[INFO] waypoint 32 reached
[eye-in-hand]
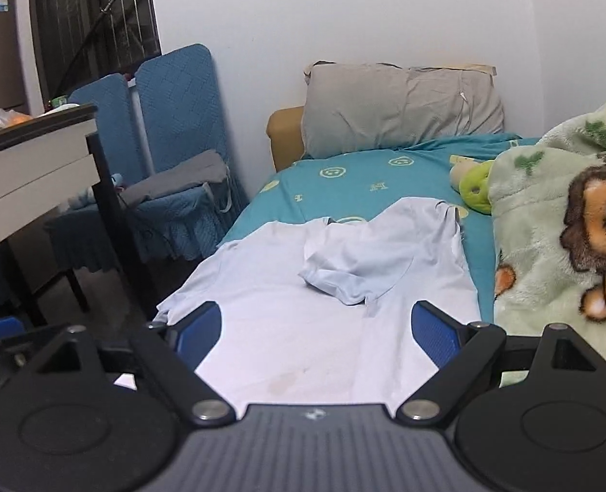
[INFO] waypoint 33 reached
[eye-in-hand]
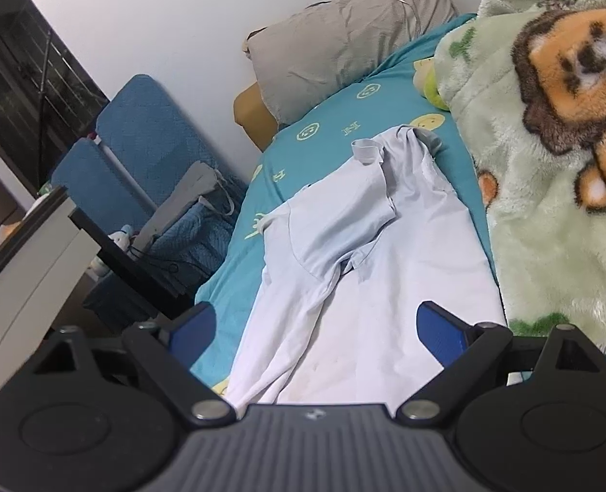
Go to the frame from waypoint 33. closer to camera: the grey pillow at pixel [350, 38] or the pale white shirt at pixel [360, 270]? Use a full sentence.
Depth-wise, of the grey pillow at pixel [350, 38] and the pale white shirt at pixel [360, 270], the nearer is the pale white shirt.

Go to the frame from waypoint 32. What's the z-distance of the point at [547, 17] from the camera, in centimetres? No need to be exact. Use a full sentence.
Looking through the camera, the point at [547, 17] is about 87 centimetres away.

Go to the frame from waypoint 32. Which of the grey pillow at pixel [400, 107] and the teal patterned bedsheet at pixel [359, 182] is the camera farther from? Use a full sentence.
When the grey pillow at pixel [400, 107] and the teal patterned bedsheet at pixel [359, 182] are compared by camera distance, the farther is the grey pillow.

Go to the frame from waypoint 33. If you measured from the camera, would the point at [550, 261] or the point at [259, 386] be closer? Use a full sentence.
Looking at the point at [550, 261] and the point at [259, 386], what sits nearer the lens is the point at [550, 261].

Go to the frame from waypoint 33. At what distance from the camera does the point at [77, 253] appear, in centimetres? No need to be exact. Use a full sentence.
The point at [77, 253] lies at roughly 75 centimetres from the camera.

